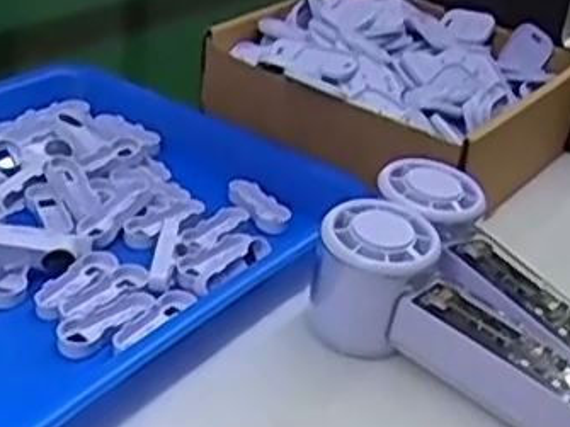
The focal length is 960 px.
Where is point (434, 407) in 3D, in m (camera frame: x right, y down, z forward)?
(0.069, 0.090, 0.437)

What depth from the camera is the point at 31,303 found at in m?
0.465

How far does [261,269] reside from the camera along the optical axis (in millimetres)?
464

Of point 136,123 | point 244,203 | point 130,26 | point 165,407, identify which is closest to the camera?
point 165,407

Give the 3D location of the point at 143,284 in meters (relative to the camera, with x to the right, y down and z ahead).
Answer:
(-0.070, 0.035, 0.480)

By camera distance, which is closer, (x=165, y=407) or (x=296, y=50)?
(x=165, y=407)

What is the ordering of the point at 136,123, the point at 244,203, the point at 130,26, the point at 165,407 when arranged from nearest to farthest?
the point at 165,407, the point at 244,203, the point at 136,123, the point at 130,26

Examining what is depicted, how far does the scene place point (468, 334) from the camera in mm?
427

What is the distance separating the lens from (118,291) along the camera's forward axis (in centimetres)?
47.5

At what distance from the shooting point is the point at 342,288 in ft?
1.524

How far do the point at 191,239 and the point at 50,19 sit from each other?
2.495 feet

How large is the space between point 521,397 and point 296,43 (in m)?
0.297

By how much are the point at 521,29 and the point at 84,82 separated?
0.311 m

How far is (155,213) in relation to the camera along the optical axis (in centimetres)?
53.7

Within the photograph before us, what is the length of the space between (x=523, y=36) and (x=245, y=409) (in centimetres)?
38.2

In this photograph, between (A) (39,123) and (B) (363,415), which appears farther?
(A) (39,123)

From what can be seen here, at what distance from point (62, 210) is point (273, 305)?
144mm

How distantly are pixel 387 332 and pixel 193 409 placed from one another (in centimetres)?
9.8

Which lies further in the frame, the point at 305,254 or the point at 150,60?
the point at 150,60

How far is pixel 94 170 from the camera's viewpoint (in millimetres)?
566

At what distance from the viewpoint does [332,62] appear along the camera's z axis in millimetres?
598

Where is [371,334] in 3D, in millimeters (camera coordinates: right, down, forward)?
(42, 59, 461)

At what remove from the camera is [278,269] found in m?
0.462
